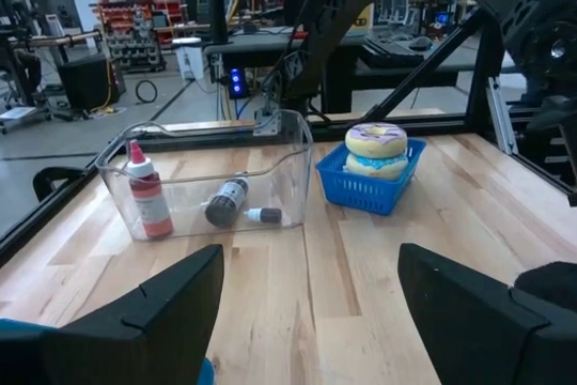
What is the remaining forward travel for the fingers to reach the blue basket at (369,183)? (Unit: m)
0.315 m
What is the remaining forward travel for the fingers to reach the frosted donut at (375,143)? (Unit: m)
0.342 m
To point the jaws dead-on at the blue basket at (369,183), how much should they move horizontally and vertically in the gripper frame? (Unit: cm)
Right by 9.7 cm / down by 7.7 cm
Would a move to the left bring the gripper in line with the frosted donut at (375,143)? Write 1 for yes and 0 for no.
0
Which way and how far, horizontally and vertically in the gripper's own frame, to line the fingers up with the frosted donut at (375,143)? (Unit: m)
Right by 0.108 m / down by 0.033 m
